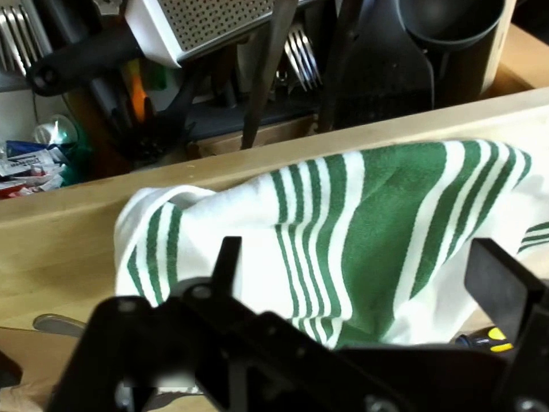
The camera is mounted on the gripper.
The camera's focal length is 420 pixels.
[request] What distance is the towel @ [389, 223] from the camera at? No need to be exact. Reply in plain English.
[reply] The range from the camera to the towel @ [389, 223] is 0.31 m.
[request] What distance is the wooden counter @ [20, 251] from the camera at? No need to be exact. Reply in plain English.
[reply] The range from the camera to the wooden counter @ [20, 251] is 0.28 m.
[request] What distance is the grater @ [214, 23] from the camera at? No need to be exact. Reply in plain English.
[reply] The range from the camera to the grater @ [214, 23] is 0.34 m.
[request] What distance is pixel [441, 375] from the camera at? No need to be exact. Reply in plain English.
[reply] The range from the camera to pixel [441, 375] is 0.09 m.
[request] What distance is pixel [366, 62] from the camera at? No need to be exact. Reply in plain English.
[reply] The range from the camera to pixel [366, 62] is 0.37 m.
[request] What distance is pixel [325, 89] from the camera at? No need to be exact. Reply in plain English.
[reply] The range from the camera to pixel [325, 89] is 0.40 m.
